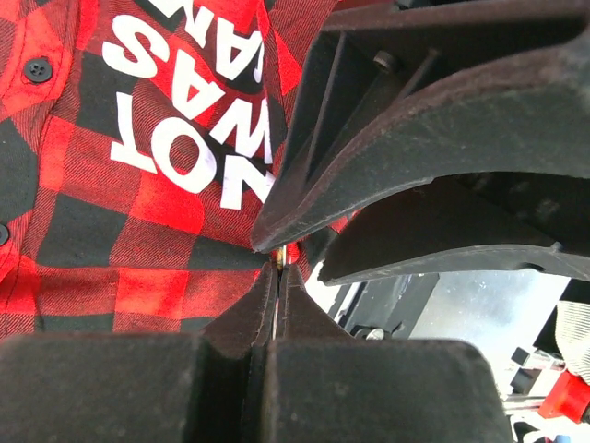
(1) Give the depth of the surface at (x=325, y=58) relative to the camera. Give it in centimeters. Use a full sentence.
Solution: The surface at (x=325, y=58) sits 11.6 centimeters from the camera.
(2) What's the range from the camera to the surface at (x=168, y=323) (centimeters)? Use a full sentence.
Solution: Relative to the camera, the surface at (x=168, y=323) sits at a depth of 22.0 centimeters.
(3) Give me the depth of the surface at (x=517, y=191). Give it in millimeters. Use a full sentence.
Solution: The range from the camera to the surface at (x=517, y=191) is 99 millimeters.
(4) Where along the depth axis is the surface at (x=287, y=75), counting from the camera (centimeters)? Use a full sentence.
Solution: The surface at (x=287, y=75) sits 21.9 centimeters from the camera.
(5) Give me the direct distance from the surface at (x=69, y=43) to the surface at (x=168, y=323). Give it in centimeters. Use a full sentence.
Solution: The distance of the surface at (x=69, y=43) from the surface at (x=168, y=323) is about 16.1 centimeters.
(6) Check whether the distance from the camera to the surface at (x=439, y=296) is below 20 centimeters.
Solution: Nope.
